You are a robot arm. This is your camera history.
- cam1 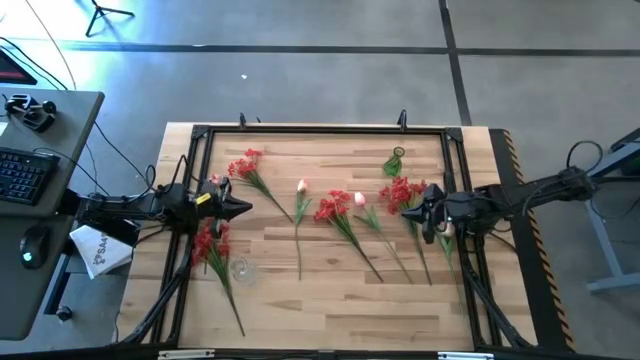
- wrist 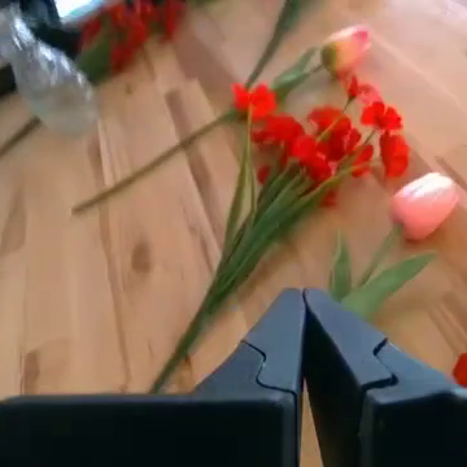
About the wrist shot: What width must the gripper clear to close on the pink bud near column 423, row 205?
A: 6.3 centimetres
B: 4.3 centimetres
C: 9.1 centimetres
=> B
